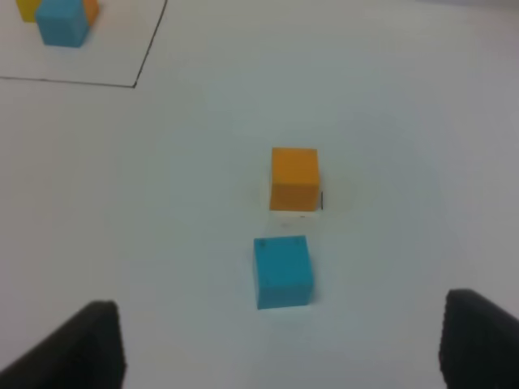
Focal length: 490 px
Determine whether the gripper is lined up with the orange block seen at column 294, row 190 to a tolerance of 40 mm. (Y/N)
N
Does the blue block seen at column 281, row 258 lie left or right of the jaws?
right
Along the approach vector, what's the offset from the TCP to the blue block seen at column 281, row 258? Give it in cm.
22.0 cm
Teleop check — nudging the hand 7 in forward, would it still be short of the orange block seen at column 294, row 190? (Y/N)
Y
